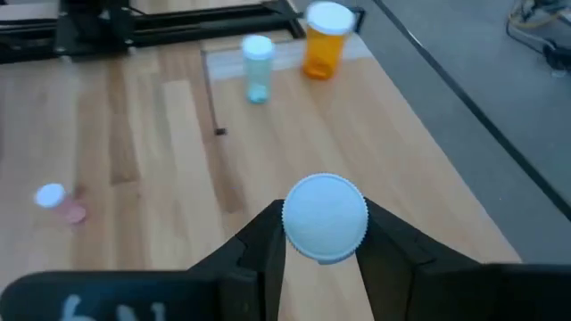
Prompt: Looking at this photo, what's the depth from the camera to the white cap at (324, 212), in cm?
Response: About 8.6 cm.

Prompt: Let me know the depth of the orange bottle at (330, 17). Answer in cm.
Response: 27.4 cm.

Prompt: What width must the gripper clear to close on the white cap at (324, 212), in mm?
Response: Something like 25 mm.

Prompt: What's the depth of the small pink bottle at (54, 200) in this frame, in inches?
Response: Around 12.1 in.

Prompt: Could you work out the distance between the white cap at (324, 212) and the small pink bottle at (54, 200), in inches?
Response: I'd say 13.5 in.

